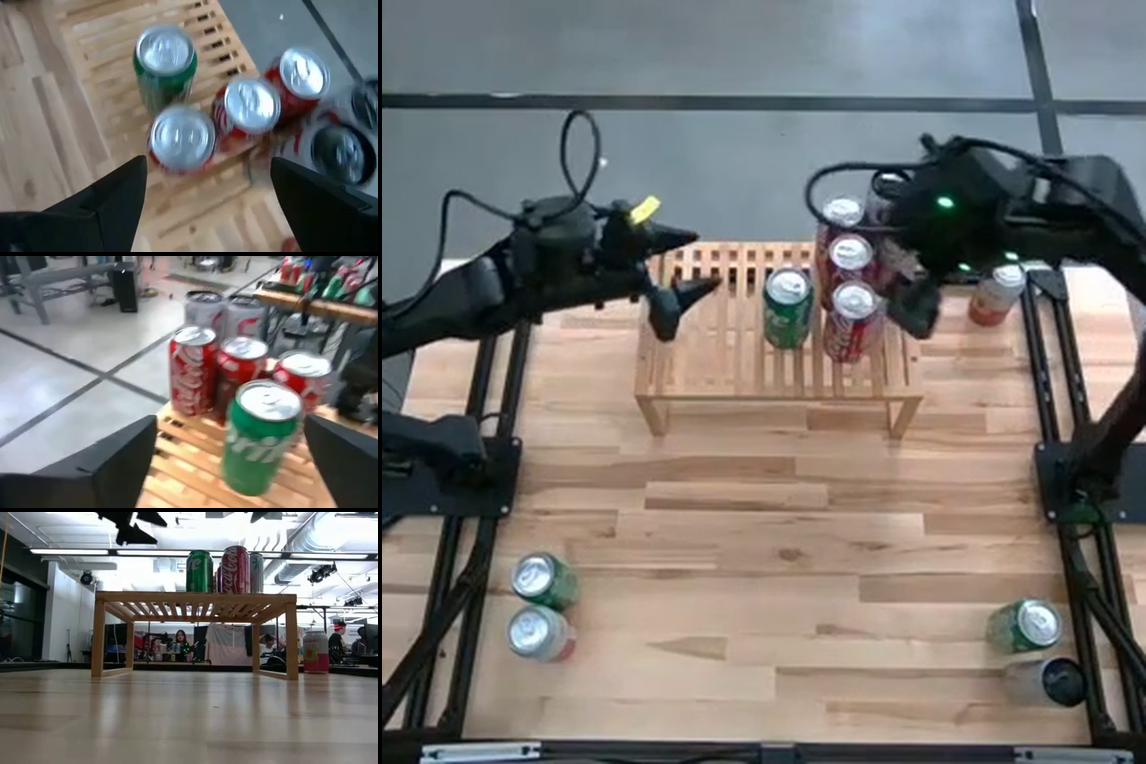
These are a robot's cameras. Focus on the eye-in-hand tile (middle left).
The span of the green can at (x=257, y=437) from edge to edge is 6.1 centimetres.
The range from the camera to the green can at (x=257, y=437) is 19.2 centimetres.
